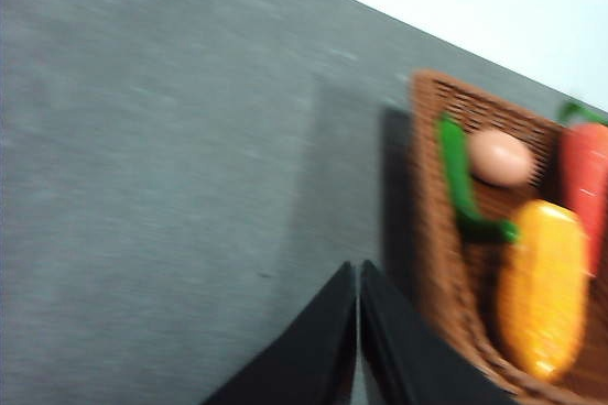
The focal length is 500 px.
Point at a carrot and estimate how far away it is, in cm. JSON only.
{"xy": [589, 181], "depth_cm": 38.9}
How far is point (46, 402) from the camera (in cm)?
17.7
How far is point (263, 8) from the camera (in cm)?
54.1
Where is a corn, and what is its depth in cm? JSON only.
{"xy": [543, 287], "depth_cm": 26.4}
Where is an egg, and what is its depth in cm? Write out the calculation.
Position in the image: (501, 157)
Opposite edges: (486, 182), (509, 135)
Span in pixels = sqrt((509 - 486)^2 + (182 - 135)^2) = 52 px
Actual span ≈ 4.2 cm
Depth = focal length * actual span / span in pixels = 500 * 4.2 / 52 = 40.4 cm
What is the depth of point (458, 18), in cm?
72.2
